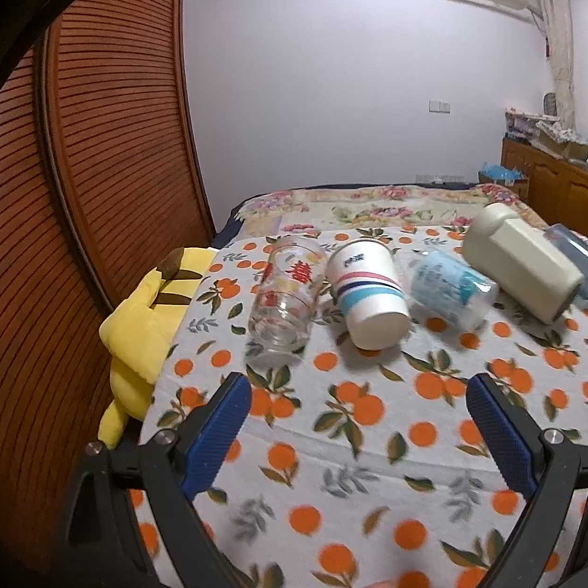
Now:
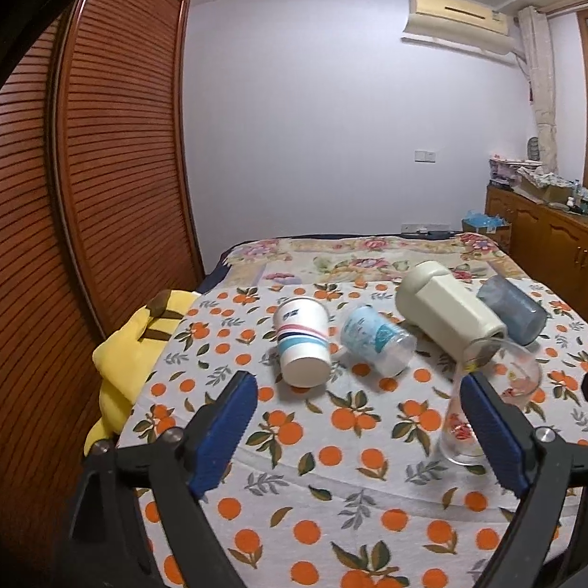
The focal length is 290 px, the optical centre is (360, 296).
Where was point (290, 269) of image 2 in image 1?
[308, 220]
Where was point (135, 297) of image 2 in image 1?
[143, 261]
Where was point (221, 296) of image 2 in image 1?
[248, 247]
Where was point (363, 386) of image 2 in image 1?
[443, 344]
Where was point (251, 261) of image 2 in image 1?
[265, 214]
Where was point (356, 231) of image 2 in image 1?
[369, 181]
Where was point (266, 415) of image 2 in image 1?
[334, 389]
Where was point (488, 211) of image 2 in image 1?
[504, 163]
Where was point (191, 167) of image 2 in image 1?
[194, 126]
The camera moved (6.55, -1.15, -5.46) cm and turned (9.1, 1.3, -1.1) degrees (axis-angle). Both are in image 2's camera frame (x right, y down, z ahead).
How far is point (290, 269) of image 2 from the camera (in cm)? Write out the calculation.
Match in image 1: (308, 220)
Lens distortion: small
With the camera's turn undone = (308, 220) rotated by (-9.1, -1.3, 1.1) degrees = (304, 266)
Shift in x = 304 - 290 = 14 px
Pixels from centre = 304 - 360 = -56 px
Depth = (focal length * move right - pixels from centre * move ahead) / shift = (290 * 6.55 - (-56) * (-5.46)) / 14 = (1899.5 - 305.76) / 14 = 1593.74 / 14 = 113.8 cm
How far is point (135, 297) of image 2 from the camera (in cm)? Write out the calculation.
Match in image 1: (143, 261)
Lens distortion: too large to triangulate
Estimated depth: about 70.3 cm
